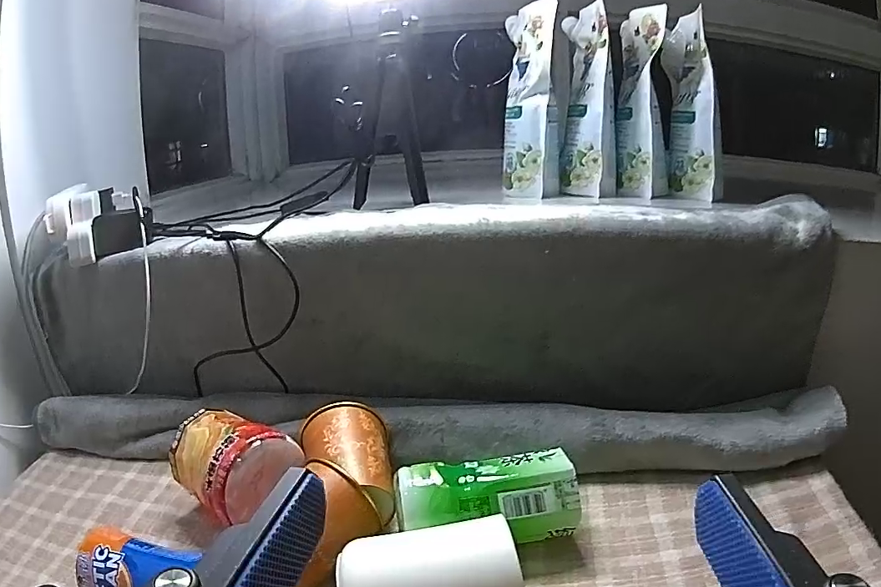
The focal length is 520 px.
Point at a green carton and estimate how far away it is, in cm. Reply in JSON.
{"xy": [491, 492], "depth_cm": 31.2}
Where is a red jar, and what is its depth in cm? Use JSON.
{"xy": [232, 467], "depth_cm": 30.3}
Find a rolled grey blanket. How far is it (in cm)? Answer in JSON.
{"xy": [629, 433], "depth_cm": 38.2}
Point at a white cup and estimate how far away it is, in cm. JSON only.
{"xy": [432, 585], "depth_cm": 23.7}
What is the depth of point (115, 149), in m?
0.572
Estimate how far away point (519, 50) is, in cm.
50.8
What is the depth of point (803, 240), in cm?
37.1
